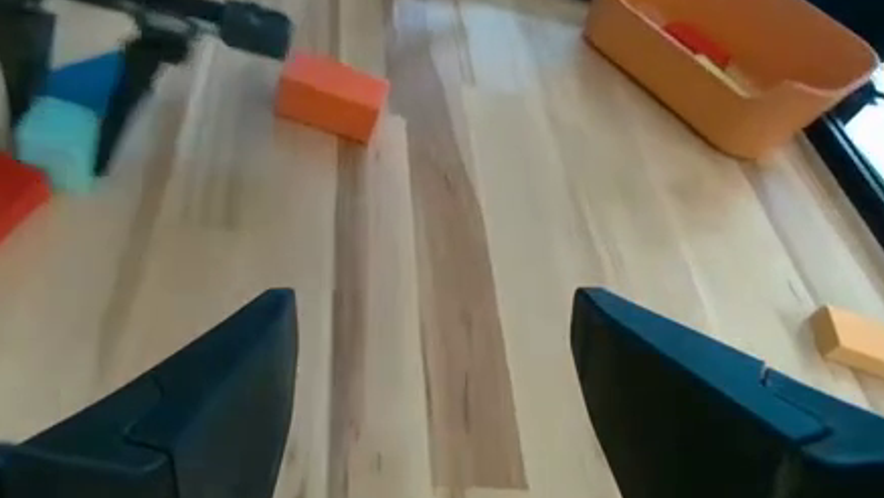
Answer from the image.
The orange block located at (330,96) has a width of 39 millimeters.
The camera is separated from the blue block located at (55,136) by 297 millimeters.
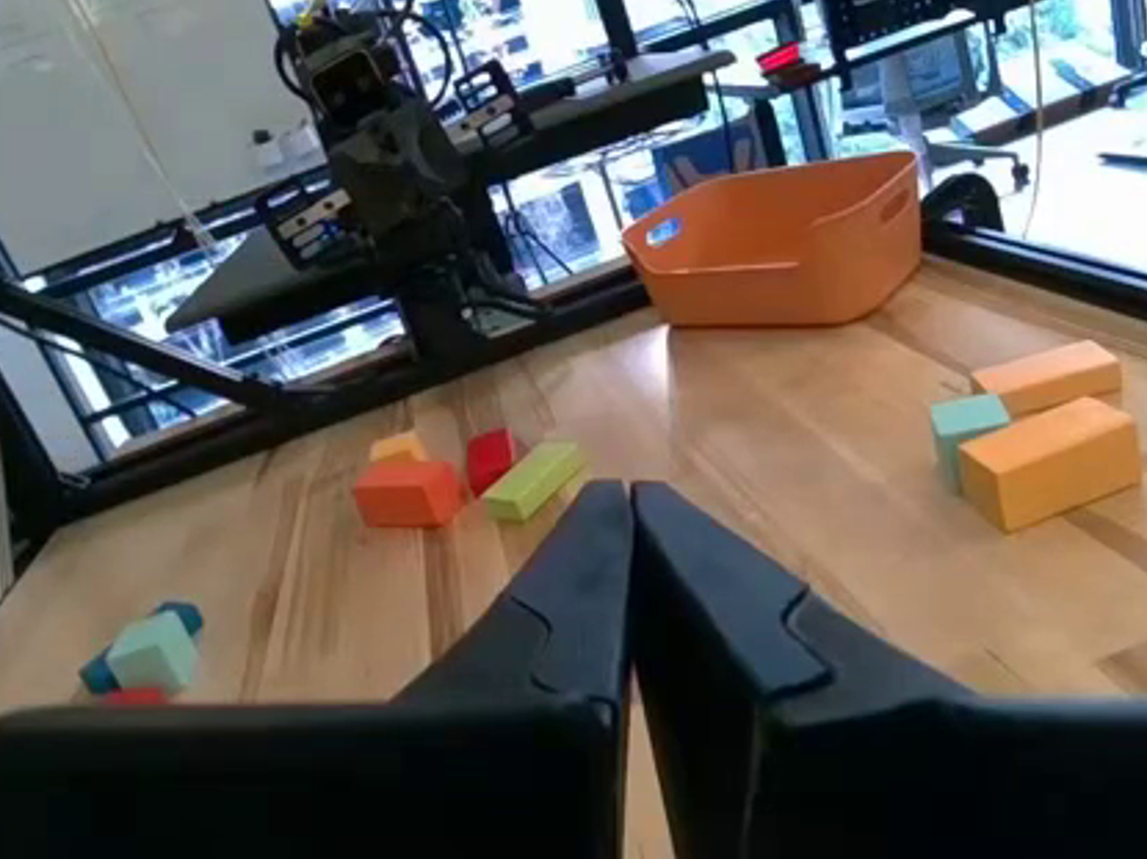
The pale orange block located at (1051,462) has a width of 38 millimeters.
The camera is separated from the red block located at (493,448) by 566 millimeters.
